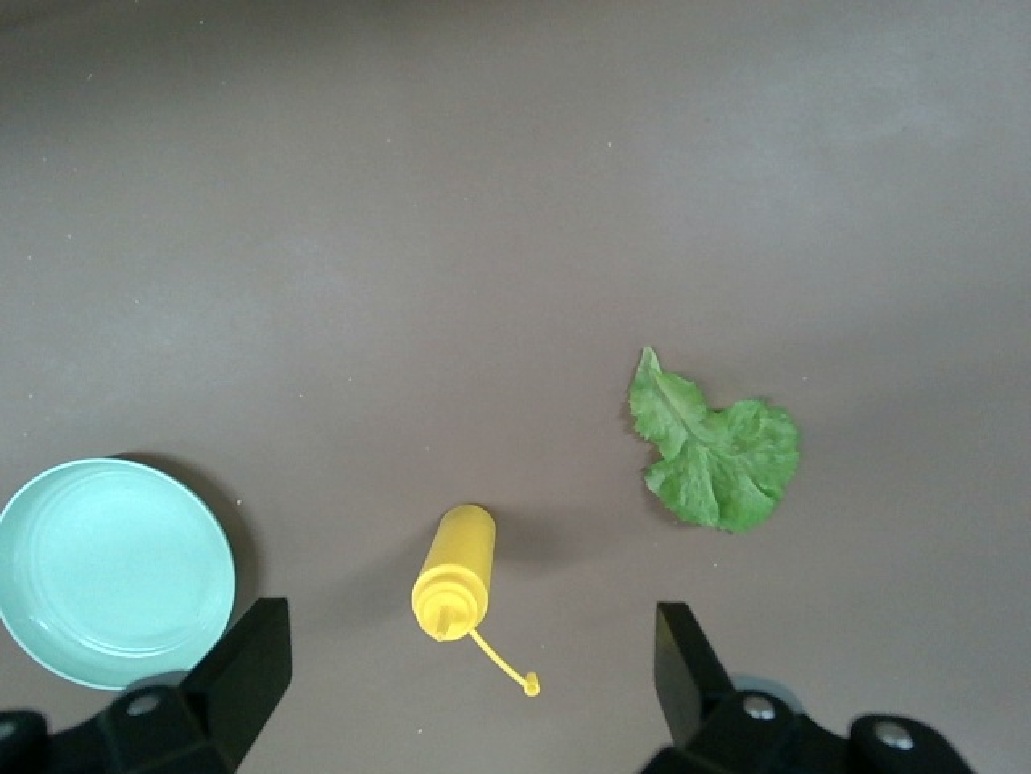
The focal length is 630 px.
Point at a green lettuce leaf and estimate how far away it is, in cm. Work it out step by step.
Pixel: (716, 458)
Endpoints: (634, 419), (784, 488)
Span in the image = √((784 - 634)² + (488 - 419)²) = 165 px
Physical span ≈ 14.1 cm
Distance from the camera = focal length · physical span / span in the image = 630 · 14.1 / 165 = 53.8 cm
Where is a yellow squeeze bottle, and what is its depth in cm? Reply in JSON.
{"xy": [456, 574], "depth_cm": 38.9}
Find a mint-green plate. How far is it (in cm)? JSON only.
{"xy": [113, 565], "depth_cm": 52.2}
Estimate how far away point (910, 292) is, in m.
0.50
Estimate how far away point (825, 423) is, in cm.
51.4
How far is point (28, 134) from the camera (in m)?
0.48
